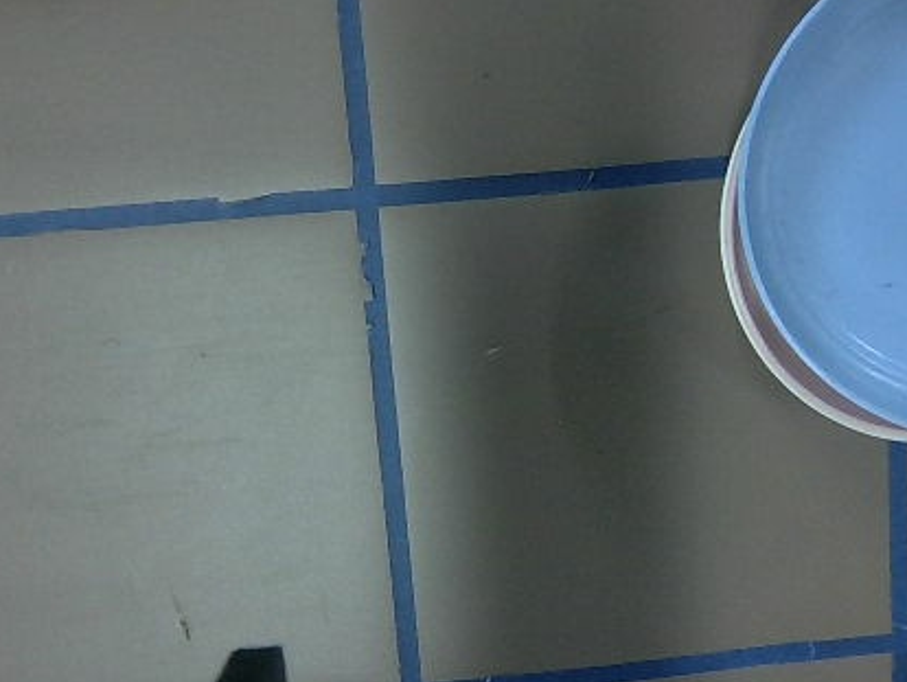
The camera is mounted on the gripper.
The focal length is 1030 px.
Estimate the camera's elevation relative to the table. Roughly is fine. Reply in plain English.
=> It's 0.46 m up.
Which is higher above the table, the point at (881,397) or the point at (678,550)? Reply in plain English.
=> The point at (881,397) is higher.
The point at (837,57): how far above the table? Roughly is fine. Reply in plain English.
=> Its height is 0.02 m.
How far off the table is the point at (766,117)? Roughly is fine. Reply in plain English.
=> It's 0.02 m up.
